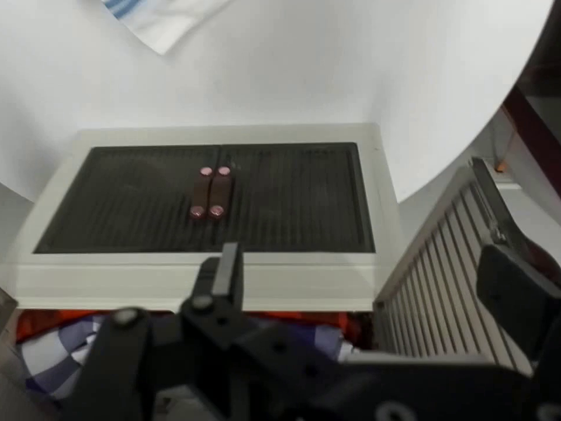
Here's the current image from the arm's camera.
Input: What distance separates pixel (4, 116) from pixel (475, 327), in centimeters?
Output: 69.9 cm
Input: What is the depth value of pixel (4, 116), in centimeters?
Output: 65.4 cm
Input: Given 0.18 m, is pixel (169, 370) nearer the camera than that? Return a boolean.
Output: True
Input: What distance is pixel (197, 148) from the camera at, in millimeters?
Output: 621 mm
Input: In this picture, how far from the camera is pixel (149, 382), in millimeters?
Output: 96 mm
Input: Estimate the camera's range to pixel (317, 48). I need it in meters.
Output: 0.555 m
